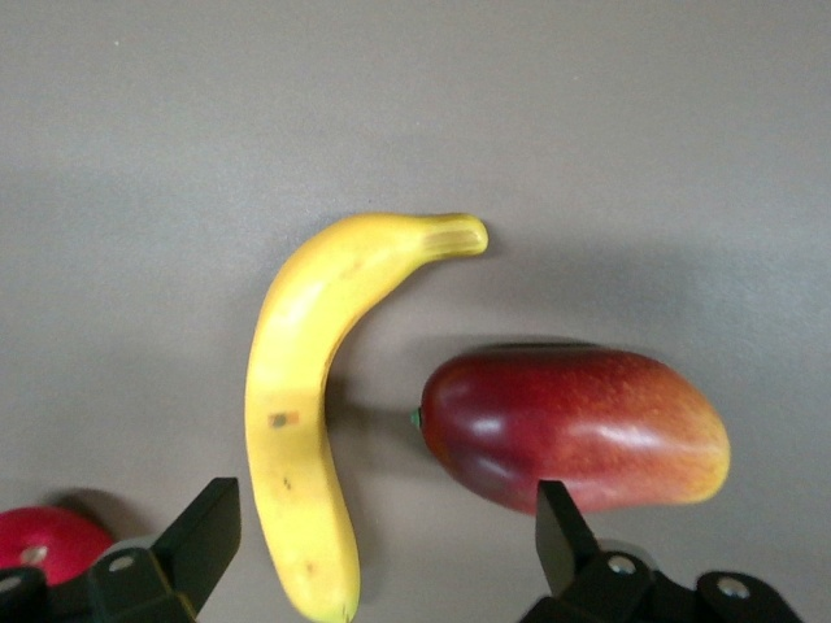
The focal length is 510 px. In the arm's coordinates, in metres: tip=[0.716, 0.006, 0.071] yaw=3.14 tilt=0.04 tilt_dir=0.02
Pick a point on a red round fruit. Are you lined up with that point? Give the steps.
Red round fruit: at (39, 545)
Going straight down, the gripper lands at: (404, 435)
Offset right in the image: about -0.149 m
Offset up in the image: about -0.032 m
Image right, in the arm's axes = (cos(yaw), sin(yaw)) = (cos(3.14), sin(3.14)) = (-1.000, 0.002)
Image up, in the arm's axes = (-sin(yaw), cos(yaw)) = (-0.002, -1.000)
Move = offset right * image right + offset up * image up = -0.149 * (-1.000, 0.002) + (-0.032) * (-0.002, -1.000) = (0.149, 0.032) m
New position = tip + move = (0.716, 0.006) + (0.149, 0.032) = (0.865, 0.038) m
Distance to move = sqrt(0.149^2 + 0.032^2) = 0.152 m
Lined up (within 0.02 m)? 0.152 >= 0.02, so no
